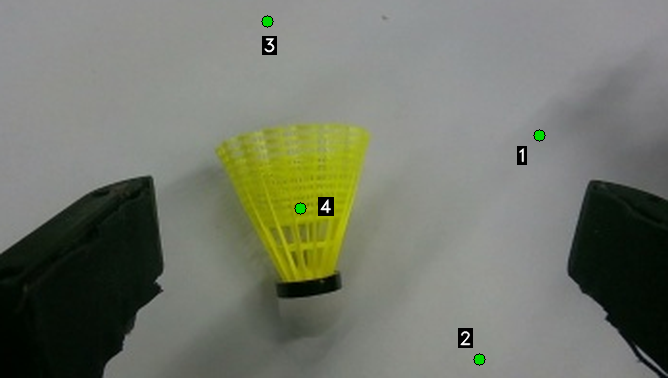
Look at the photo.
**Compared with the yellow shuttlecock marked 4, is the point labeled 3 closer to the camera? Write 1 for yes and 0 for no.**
0

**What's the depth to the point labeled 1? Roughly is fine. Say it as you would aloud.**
two hundred forty-five millimetres

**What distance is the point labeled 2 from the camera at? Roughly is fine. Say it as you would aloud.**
one hundred eighty-nine millimetres

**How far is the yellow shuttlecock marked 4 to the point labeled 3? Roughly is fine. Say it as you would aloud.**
one hundred thirty-four millimetres

